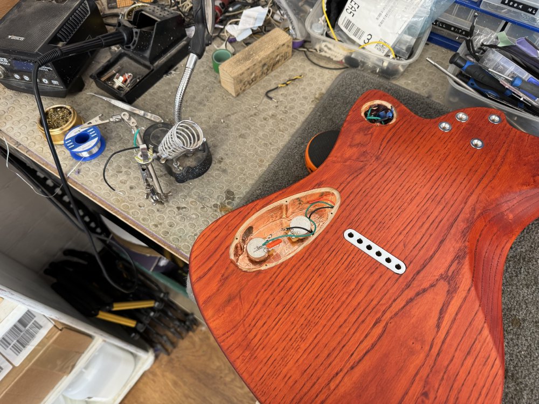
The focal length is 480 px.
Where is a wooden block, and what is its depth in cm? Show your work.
Pixel: (255, 61)
Opposite edges: (222, 85), (290, 36)
Apparent span = √((290 − 222)² + (85 − 36)²) = 84 px
Physical span ≈ 14.1 cm
Depth = focal length × physical span / apparent span = 480 × 14.1 / 84 = 80.6 cm
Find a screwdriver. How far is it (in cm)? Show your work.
Pixel: (480, 77)
Opposite edges: (451, 56), (508, 96)
Apparent span = √((508 − 451)² + (96 − 56)²) = 70 px
Physical span ≈ 10.7 cm
Depth = focal length × physical span / apparent span = 480 × 10.7 / 70 = 73.4 cm
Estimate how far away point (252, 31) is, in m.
0.885
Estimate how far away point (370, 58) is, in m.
0.813
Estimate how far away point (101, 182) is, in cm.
73.2
